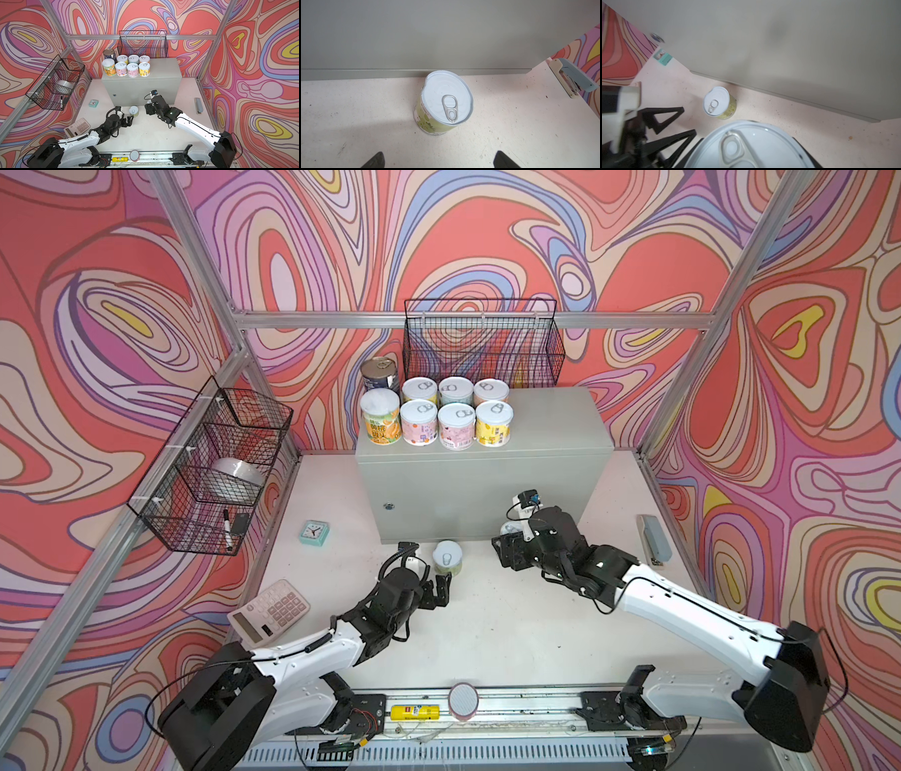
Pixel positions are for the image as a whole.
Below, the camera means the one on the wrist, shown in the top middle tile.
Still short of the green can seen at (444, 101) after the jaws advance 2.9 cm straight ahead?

yes

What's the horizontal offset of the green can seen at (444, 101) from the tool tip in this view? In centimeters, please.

right by 0.8

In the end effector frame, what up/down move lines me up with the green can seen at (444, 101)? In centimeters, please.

up by 1.5

